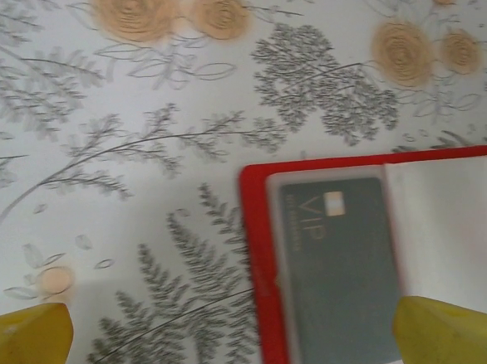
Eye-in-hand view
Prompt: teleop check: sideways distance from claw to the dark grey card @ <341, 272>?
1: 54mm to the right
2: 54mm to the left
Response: 1

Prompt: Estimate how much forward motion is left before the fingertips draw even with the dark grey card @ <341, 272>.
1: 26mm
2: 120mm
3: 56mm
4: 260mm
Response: 3

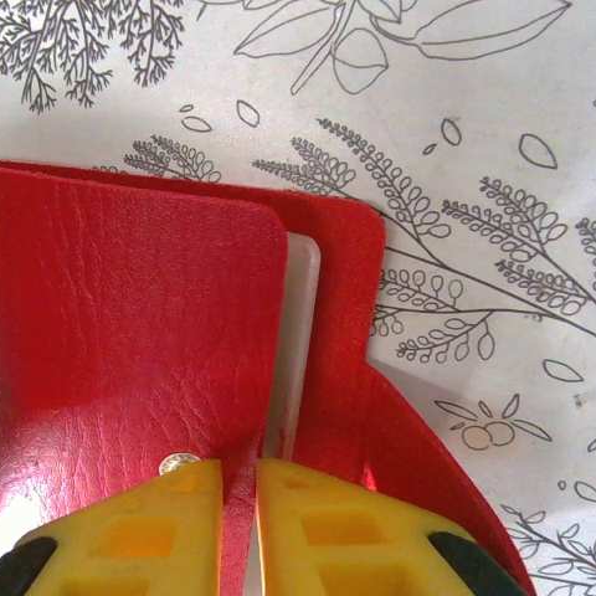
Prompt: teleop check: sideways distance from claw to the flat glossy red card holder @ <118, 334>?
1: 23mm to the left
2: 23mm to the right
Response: 1

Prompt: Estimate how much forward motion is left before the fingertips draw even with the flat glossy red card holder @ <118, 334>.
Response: 11mm

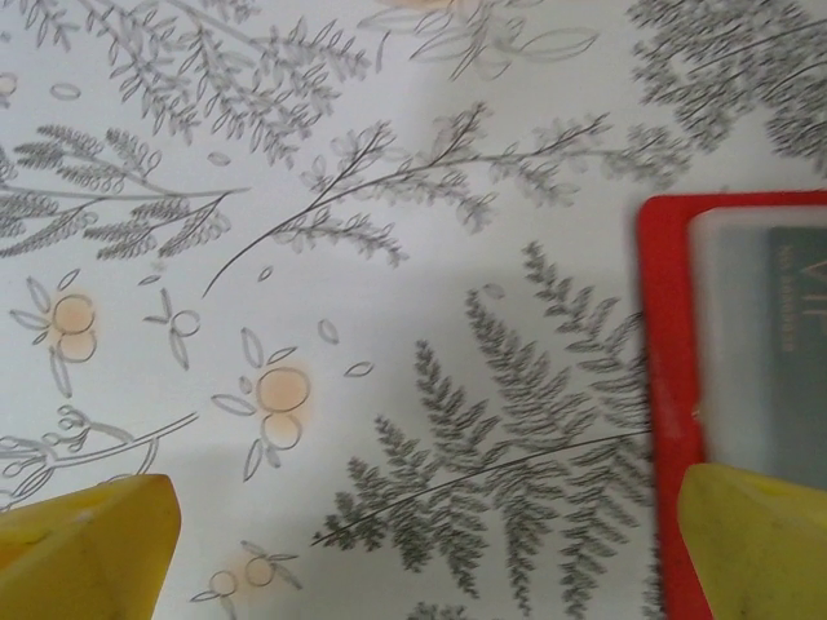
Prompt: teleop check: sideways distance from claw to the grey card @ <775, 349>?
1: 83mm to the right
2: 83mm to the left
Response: 1

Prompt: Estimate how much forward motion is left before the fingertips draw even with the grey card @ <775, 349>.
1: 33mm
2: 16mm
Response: 1

